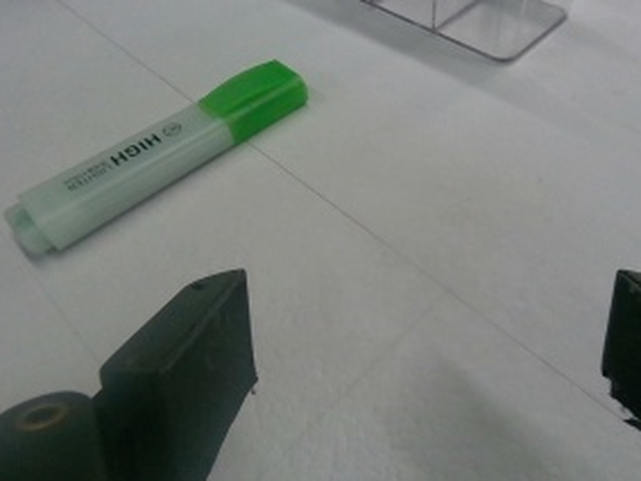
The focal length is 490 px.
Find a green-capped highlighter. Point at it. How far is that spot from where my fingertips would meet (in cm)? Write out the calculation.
Where the fingertips would meet: pixel (423, 300), depth ≈ 11.2 cm
Green-capped highlighter: pixel (69, 205), depth ≈ 16.8 cm
Forward = object depth − fingertip depth = 16.8 − 11.2 = 5.6 cm
Right of the fingertips ≈ -11.7 cm
Down from the fingertips ≈ -2.9 cm
Total distance = √(forward² + right² + down²) = √(5.6² + (-11.7)² + (-2.9)²) = 13.3 cm
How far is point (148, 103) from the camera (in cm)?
22.1
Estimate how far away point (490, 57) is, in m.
0.229
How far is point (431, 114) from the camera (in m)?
0.209
